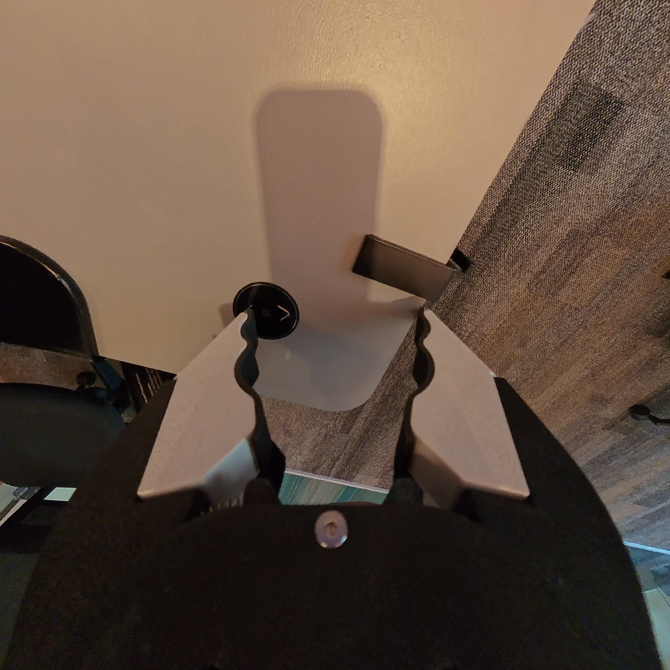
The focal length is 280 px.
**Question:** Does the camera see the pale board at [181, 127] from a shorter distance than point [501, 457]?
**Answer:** no

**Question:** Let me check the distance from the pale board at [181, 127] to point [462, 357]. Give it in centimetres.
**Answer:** 13.1 cm

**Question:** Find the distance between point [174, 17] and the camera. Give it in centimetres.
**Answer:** 8.6 cm

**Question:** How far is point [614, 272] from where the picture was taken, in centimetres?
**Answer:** 94.1 cm

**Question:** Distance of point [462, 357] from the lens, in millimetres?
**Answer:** 98 mm

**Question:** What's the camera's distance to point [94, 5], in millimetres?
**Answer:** 85 mm

